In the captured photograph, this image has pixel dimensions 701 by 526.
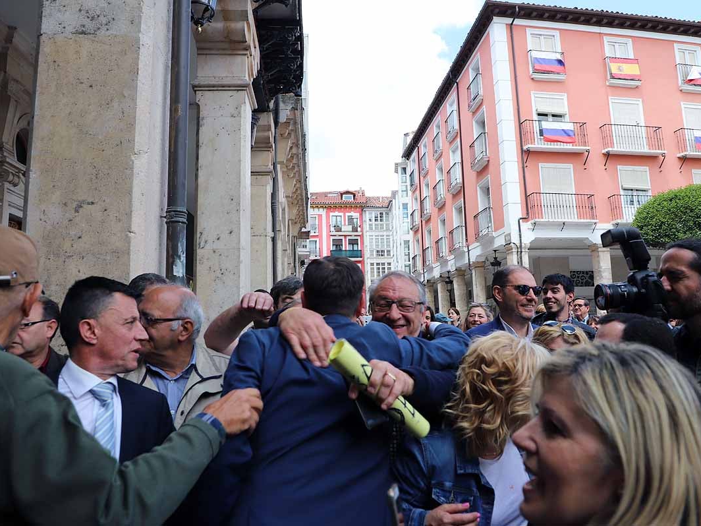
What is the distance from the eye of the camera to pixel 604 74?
77.2ft

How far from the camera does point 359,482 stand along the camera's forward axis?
172 centimetres

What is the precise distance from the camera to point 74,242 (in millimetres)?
3285

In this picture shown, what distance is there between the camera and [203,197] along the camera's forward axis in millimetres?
5842

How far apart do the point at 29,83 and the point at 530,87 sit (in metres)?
20.2

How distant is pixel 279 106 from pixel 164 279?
8.69 m

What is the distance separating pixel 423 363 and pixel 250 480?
30.0 inches

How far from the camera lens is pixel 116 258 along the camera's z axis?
3.29 m

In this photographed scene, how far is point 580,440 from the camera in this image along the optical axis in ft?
3.74

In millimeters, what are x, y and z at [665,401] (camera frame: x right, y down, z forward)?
(667, 293, 1102)

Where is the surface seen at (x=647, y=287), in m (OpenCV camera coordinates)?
(1.53, 0.13, 2.68)

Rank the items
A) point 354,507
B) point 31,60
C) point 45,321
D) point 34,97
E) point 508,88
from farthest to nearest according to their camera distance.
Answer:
point 508,88, point 31,60, point 34,97, point 45,321, point 354,507

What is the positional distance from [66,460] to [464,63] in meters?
28.5

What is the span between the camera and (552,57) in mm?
22943

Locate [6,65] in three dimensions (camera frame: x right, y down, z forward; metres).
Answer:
(-4.87, -2.79, 7.37)

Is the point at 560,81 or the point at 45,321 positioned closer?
the point at 45,321

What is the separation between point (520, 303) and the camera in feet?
13.4

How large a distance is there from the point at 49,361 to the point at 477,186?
80.1ft

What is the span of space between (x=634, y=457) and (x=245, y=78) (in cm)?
602

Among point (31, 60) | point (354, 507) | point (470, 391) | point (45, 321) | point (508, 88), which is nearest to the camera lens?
point (354, 507)

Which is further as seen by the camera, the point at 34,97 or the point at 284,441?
the point at 34,97

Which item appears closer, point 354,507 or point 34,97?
point 354,507

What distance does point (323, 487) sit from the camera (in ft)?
5.43
